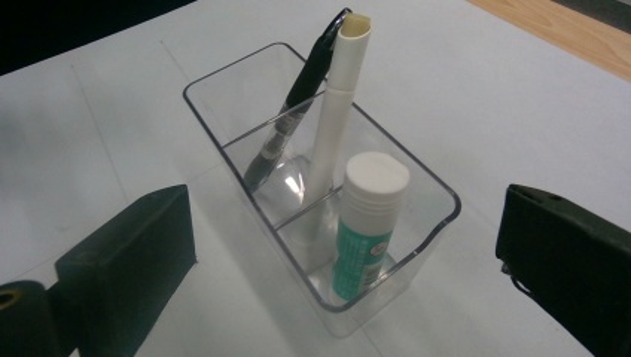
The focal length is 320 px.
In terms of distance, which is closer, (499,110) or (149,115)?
(499,110)

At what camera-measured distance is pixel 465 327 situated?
0.600 ft

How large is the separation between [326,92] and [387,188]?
0.159 ft

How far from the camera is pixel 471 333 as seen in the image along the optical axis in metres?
0.181

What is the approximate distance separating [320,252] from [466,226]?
0.324ft

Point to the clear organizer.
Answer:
[225,112]

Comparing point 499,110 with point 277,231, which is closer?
point 277,231

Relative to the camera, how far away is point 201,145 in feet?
0.898

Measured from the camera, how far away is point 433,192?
0.124 meters

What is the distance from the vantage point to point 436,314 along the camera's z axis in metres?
0.188

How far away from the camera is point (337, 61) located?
0.421 ft

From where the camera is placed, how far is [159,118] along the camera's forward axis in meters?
0.295

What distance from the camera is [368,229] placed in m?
0.133

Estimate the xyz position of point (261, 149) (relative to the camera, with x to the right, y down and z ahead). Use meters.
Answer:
(-0.027, -0.014, 0.164)

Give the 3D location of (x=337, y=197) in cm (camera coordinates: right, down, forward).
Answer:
(1.0, 0.9, 15.2)

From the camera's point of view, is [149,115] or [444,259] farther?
[149,115]

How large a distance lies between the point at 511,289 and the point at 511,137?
0.393 feet

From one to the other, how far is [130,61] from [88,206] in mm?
174

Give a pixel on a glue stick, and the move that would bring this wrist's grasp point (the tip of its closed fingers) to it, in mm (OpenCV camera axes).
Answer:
(368,223), offset (13, 12, 19)

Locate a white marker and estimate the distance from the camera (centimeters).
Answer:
(335, 112), 14.1 centimeters
